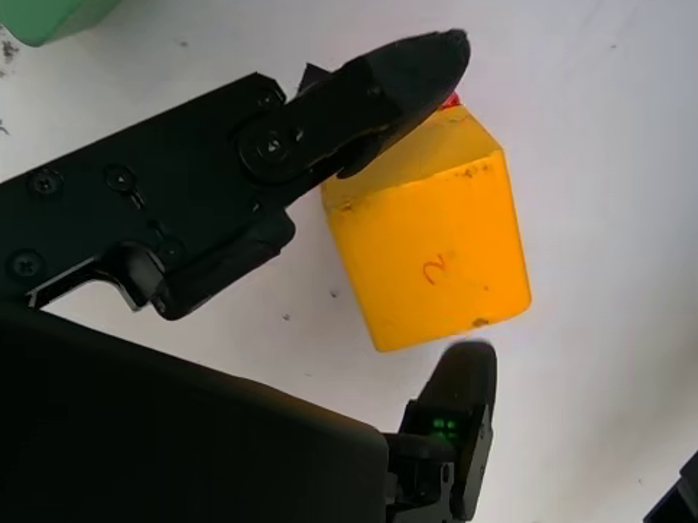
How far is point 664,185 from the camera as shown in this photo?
0.250m

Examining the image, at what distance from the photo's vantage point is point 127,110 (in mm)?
225

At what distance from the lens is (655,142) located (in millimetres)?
241

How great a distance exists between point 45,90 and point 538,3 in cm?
18.9

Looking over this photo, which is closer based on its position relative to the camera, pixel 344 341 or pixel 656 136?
pixel 656 136

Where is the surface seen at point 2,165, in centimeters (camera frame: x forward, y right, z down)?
(23.3, -14.4, -4.0)

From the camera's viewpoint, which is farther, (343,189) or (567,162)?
(567,162)

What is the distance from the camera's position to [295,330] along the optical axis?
0.918ft

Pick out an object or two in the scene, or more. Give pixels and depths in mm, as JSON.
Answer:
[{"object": "yellow block", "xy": [432, 231], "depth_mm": 148}]

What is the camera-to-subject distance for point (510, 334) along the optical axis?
0.942ft

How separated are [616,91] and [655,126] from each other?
24 mm

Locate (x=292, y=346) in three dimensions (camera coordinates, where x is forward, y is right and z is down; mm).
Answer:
(285, -28, 43)

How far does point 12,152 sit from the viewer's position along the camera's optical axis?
9.09 inches

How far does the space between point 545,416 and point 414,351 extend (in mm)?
91

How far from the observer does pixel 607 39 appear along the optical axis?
0.723ft

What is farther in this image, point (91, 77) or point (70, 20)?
point (91, 77)

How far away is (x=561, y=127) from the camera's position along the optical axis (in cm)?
23.7

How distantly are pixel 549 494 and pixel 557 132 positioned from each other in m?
0.232
